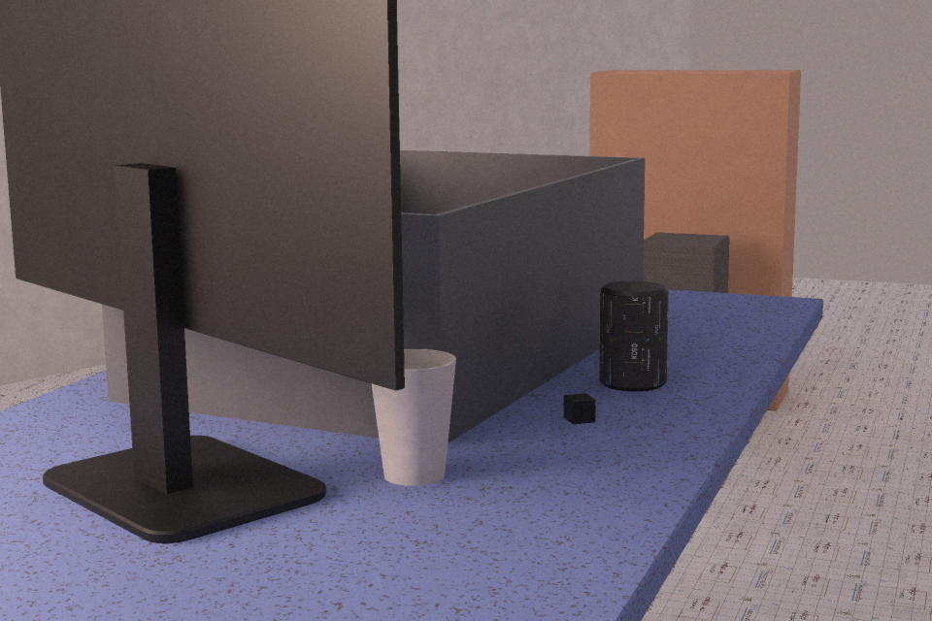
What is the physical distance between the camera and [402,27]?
513.6 cm

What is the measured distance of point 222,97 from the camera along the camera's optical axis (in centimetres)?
101.3

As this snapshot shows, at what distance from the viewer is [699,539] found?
284.7 cm

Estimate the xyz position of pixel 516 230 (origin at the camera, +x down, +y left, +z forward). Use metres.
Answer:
(-0.083, -0.053, 1.388)

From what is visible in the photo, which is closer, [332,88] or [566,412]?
[332,88]

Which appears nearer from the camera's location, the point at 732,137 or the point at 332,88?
the point at 332,88

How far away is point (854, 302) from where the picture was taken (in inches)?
207.78

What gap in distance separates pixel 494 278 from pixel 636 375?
0.690 ft

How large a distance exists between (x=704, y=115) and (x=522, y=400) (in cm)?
243.6

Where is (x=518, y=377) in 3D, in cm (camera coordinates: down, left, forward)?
(7.2, -5.6, 142.4)

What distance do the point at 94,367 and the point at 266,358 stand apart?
3206 mm

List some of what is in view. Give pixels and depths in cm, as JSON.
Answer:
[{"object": "can", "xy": [633, 336], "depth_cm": 143.7}, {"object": "monitor", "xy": [208, 216], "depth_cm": 105.3}]

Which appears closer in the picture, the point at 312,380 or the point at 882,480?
the point at 312,380

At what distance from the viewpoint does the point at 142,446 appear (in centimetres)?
113.5

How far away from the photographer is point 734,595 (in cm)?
256.3

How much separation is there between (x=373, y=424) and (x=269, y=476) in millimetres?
164

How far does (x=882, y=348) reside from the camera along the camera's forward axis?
4510 mm

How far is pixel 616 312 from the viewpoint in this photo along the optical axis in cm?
143.8
